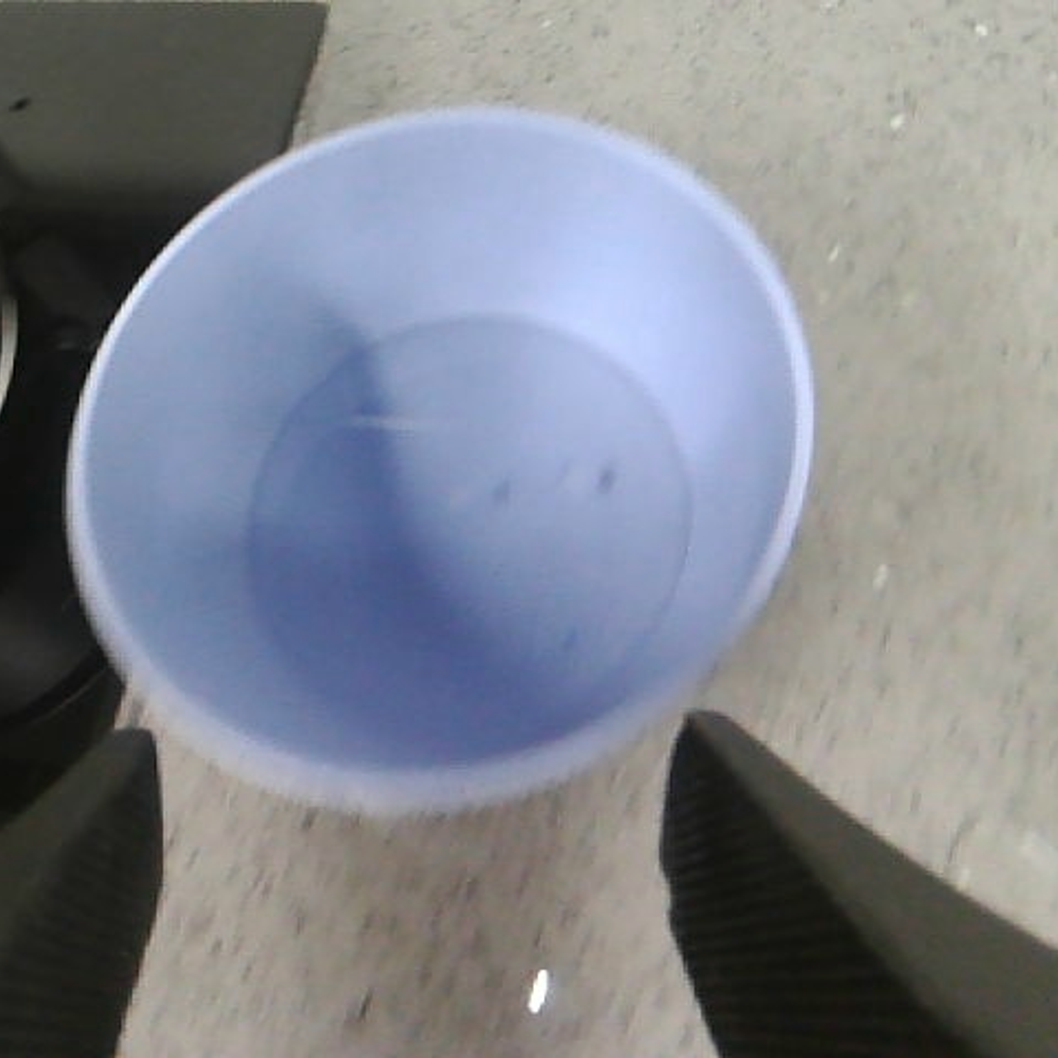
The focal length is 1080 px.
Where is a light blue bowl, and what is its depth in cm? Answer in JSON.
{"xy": [441, 446], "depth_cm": 28.2}
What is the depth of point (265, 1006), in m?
0.247
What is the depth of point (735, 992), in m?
0.097
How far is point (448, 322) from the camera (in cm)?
28.8
